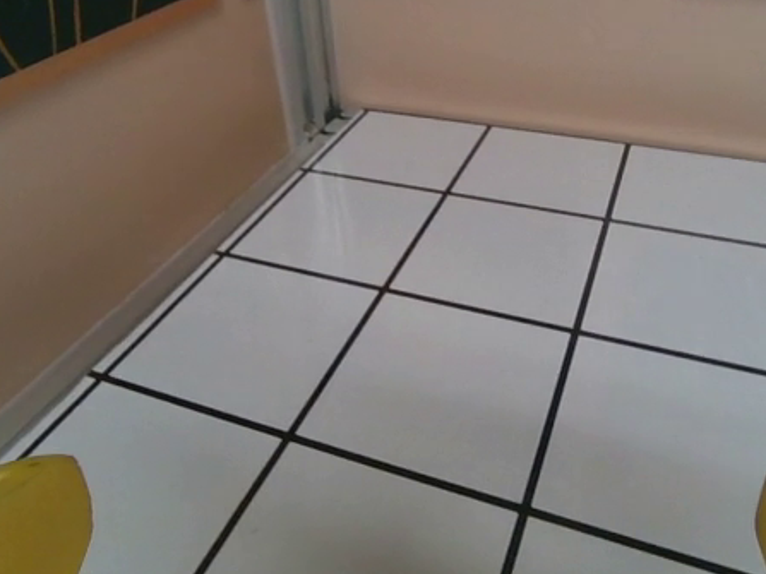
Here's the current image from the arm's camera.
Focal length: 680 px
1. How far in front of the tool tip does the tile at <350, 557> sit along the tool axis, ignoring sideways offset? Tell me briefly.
Close to 9.4 centimeters.
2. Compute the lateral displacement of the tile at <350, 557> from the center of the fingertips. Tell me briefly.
Around 2.4 centimeters to the left.
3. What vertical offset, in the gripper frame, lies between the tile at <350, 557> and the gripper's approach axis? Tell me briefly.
Target offset 13.1 centimeters down.
